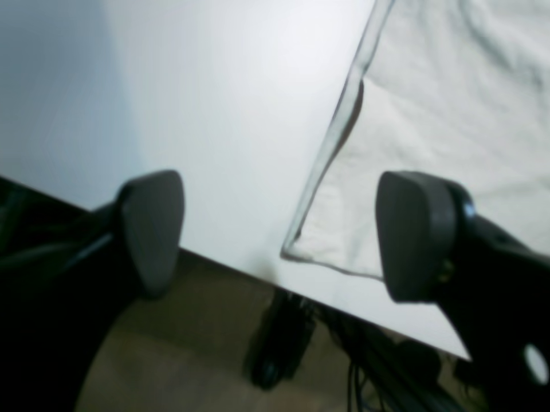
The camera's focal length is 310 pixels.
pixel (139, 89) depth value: 174 millimetres
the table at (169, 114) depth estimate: 178 millimetres
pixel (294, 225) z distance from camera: 196 millimetres
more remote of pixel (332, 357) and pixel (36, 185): Pixel (332, 357)
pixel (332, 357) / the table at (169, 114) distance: 1074 millimetres
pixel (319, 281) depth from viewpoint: 203 millimetres
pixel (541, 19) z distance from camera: 209 millimetres
